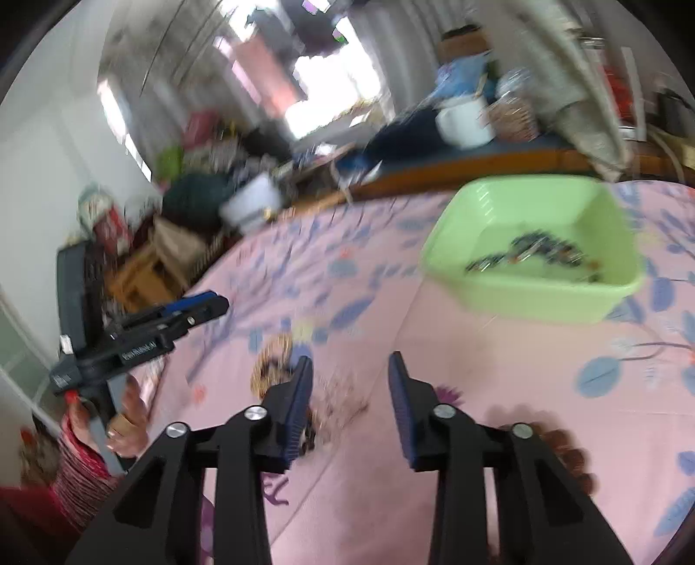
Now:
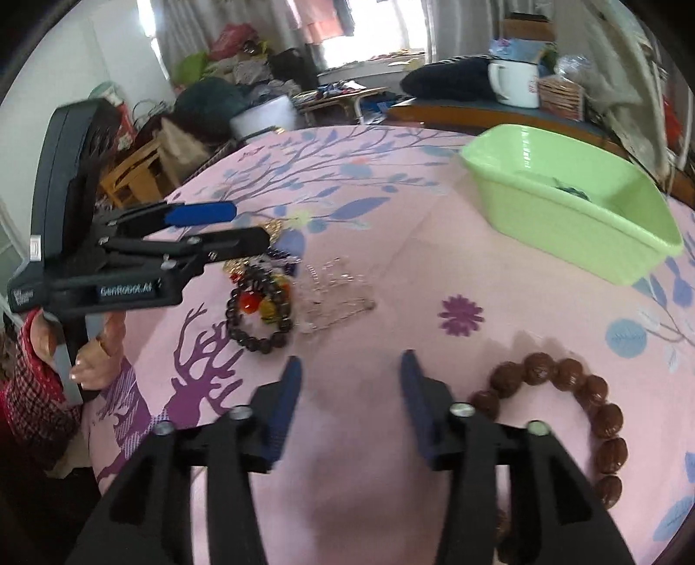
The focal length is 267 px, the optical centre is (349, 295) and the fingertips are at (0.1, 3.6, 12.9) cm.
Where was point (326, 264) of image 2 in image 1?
[333, 375]
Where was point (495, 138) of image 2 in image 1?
[456, 210]
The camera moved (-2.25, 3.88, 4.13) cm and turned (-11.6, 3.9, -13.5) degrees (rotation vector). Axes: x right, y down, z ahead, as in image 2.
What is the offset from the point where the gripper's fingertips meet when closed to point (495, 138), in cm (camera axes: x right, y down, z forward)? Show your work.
Match in image 1: (456, 210)
Lens distortion: too large to triangulate
Estimated depth ≈ 18.7 cm
Right of the camera ≈ 13.4 cm
Down from the camera ≈ -14.5 cm
Offset = (right, down, depth) - fingertips = (13.4, -14.5, 18.7) - (0.1, 3.6, 12.9) = (13.3, -18.1, 5.8) cm
Between the fingers? no
